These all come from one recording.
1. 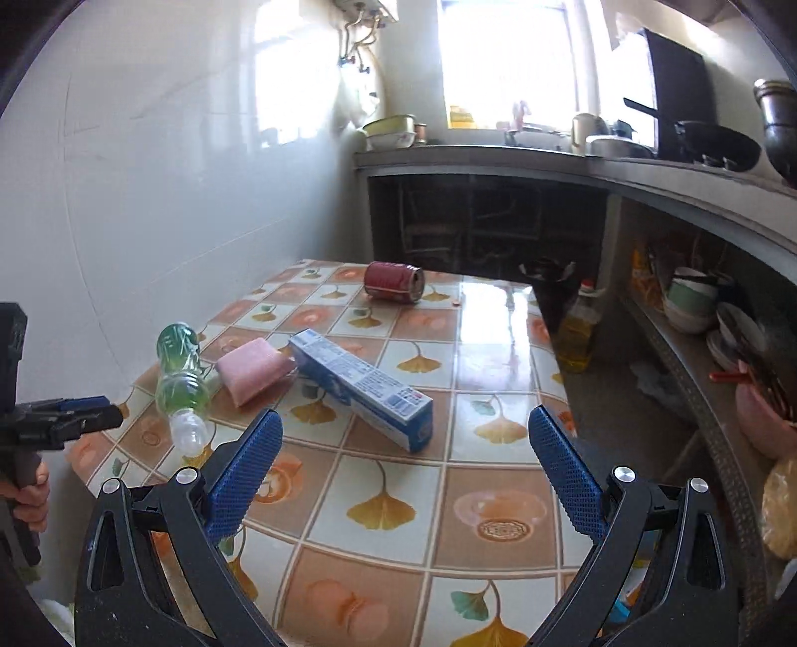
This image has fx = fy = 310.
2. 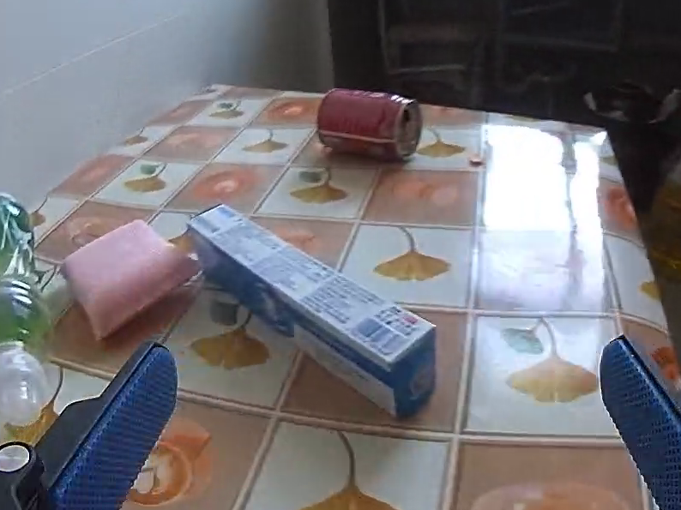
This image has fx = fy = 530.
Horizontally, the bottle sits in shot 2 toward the left.
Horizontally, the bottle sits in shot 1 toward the left.
